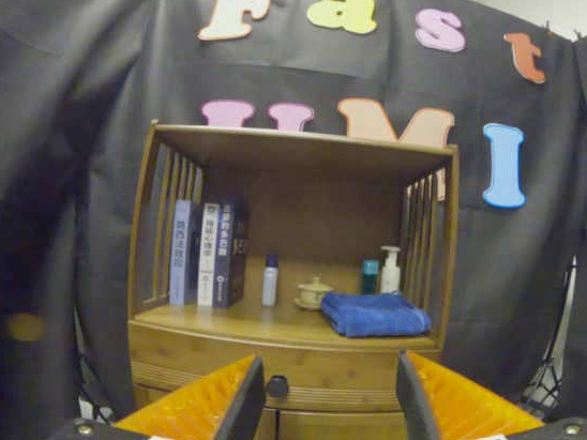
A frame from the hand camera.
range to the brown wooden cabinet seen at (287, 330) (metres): 0.62
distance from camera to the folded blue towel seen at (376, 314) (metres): 0.59
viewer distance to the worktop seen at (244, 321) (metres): 0.66
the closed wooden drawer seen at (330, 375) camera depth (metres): 0.53
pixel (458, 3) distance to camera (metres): 0.99
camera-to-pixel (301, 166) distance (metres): 0.82
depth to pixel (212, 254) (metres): 0.77
